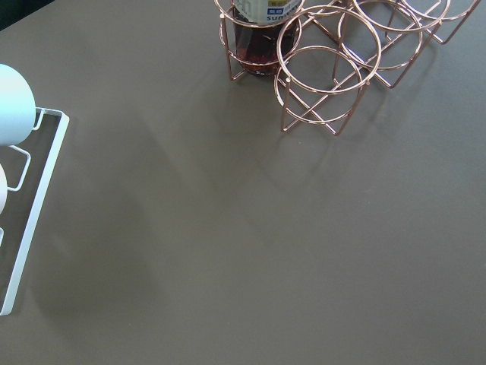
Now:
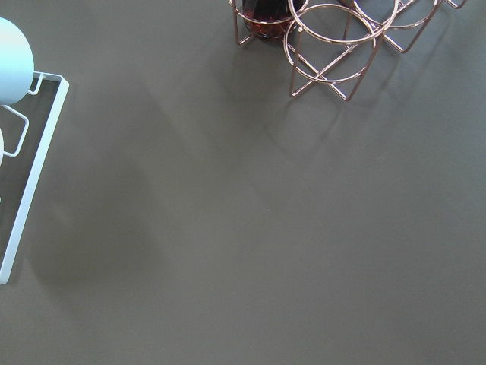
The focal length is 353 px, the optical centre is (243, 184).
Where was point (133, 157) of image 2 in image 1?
[131, 191]
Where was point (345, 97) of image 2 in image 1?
[334, 132]
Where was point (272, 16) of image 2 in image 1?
[265, 55]
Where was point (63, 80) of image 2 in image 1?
[63, 115]
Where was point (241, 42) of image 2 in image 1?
[234, 77]
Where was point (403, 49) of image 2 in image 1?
[391, 85]
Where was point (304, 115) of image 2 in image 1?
[295, 149]
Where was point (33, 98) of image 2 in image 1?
[35, 133]
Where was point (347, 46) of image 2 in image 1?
[336, 81]
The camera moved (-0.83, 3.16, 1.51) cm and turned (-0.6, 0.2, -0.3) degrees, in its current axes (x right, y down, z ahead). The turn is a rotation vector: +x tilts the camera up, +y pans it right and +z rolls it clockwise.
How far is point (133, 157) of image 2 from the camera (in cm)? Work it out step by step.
In image 1: (131, 191)
Lens distortion: small
With the camera's turn undone = (131, 191) rotated by (0.6, -0.2, 0.3) degrees = (130, 187)
Disparity in y = 187 - 157 = 30 px
Pixels from centre = 187 - 184 = 3 px
Depth = (focal length * move down - pixels from centre * move ahead) / disparity = (353 * 3.16 - 3 * 1.51) / 30 = (1115.48 - 4.53) / 30 = 1110.95 / 30 = 37.0 cm
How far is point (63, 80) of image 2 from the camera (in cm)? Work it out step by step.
In image 1: (63, 115)
Lens distortion: small
With the camera's turn undone = (63, 115) rotated by (0.6, -0.2, 0.3) degrees = (61, 110)
Disparity in y = 110 - 80 = 30 px
Pixels from centre = 110 - 184 = -74 px
Depth = (focal length * move down - pixels from centre * move ahead) / disparity = (353 * 3.16 - (-74) * 1.51) / 30 = (1115.48 - (-111.74)) / 30 = 1227.22 / 30 = 40.9 cm
